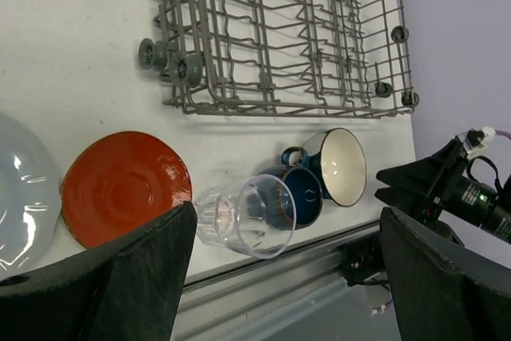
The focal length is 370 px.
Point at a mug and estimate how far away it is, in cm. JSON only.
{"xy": [333, 153], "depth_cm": 55.4}
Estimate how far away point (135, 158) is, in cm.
35.1
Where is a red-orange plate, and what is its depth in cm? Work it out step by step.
Pixel: (129, 177)
Endpoints: (62, 213), (175, 153)
Apparent size = sqrt((175 - 62)^2 + (213 - 153)^2) = 128 px
True size ≈ 11.4 cm
Distance from the camera = focal length * true size / apparent size = 370 * 11.4 / 128 = 33.0 cm
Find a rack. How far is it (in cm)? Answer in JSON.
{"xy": [287, 27], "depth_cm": 55.5}
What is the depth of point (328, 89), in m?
0.619
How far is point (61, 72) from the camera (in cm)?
32.1
